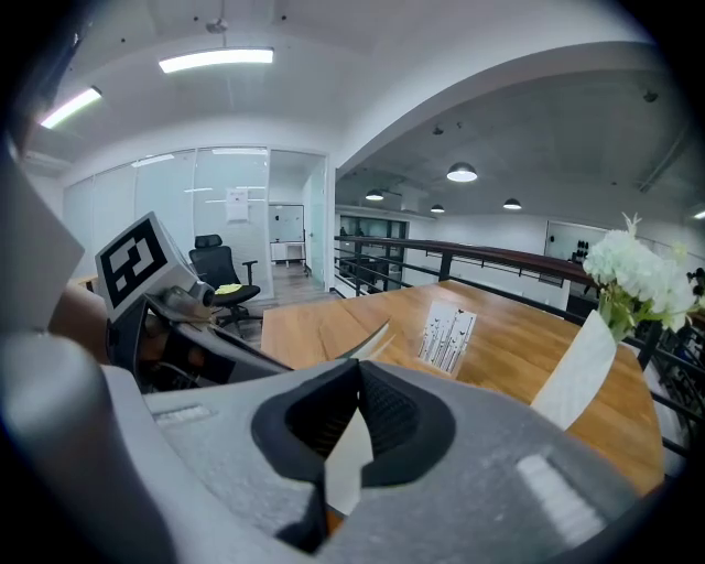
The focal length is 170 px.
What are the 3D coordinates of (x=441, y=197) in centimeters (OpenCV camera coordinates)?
(294.4, -279.0, 509.2)

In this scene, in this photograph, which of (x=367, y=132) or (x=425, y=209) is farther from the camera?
(x=425, y=209)

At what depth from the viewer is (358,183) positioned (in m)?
4.714

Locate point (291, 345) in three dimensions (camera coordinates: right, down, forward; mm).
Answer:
(-154, 160, 366)

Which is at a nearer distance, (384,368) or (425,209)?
(384,368)

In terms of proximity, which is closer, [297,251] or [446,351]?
[446,351]

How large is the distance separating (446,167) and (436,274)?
4169 mm

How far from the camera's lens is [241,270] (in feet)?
7.399

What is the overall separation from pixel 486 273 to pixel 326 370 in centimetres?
638.3

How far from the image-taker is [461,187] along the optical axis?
4.394 metres

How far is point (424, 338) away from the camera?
0.325 meters

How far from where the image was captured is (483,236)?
475.0 centimetres

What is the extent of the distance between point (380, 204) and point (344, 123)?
3147 mm

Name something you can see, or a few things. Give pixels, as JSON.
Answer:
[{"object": "flimsy white page", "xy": [347, 468]}]

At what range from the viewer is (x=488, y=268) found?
470.4 cm

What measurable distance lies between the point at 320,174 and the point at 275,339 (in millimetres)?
3102

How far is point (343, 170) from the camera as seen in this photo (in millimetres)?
2576

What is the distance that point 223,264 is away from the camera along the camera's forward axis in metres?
1.719
